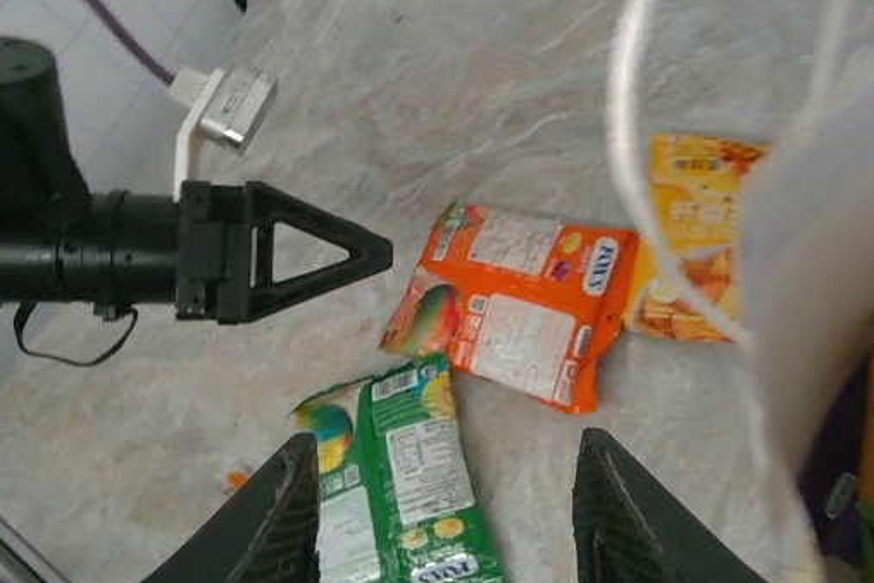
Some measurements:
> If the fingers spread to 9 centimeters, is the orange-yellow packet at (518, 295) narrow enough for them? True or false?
False
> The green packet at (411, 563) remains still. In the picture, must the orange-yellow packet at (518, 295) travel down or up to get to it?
Down
